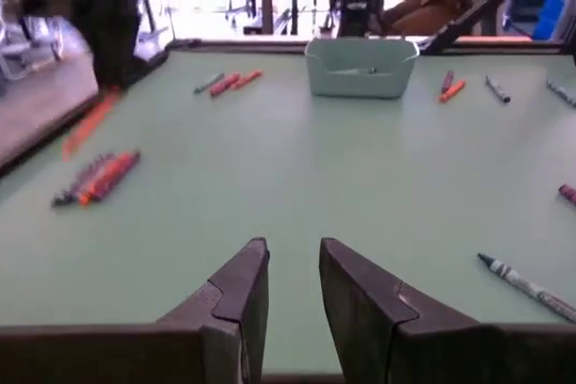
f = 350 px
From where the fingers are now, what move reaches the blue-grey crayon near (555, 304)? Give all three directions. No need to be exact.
right by 178 mm, then down by 86 mm, then forward by 87 mm

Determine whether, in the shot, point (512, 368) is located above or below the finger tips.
below

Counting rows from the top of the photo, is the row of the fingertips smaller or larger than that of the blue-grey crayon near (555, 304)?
smaller

